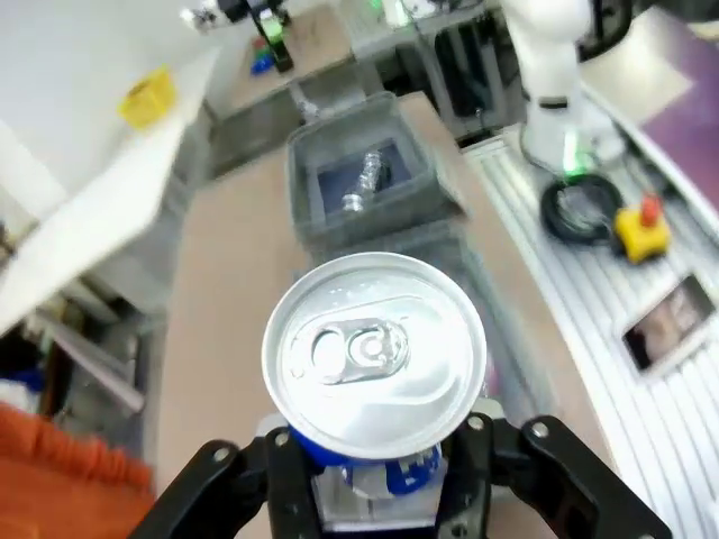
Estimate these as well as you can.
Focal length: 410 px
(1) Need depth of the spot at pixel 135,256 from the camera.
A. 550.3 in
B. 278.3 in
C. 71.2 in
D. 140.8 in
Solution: C
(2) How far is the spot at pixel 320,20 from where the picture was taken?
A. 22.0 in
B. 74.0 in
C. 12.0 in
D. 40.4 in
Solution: B
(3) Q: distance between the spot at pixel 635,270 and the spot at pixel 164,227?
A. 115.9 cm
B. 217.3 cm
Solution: B
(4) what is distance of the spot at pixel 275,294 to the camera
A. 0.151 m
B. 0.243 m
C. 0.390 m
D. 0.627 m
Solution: D
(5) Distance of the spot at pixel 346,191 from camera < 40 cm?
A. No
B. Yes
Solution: A
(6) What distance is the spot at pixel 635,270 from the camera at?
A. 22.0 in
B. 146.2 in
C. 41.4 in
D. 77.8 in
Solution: A
